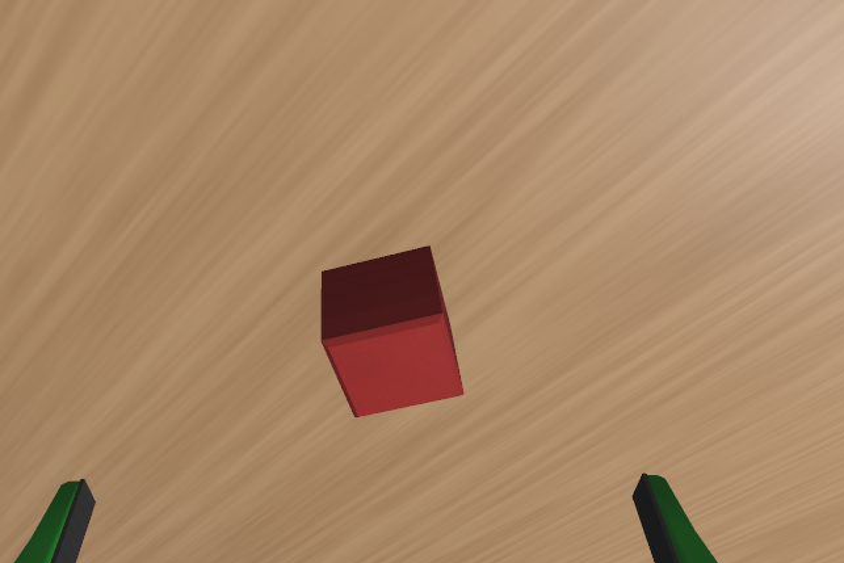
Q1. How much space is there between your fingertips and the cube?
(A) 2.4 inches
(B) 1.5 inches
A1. (B)

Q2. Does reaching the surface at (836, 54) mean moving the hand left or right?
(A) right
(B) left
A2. (A)

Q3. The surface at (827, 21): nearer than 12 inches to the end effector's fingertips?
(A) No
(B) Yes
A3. (B)

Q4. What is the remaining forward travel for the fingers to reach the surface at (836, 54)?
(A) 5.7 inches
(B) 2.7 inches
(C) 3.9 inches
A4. (B)

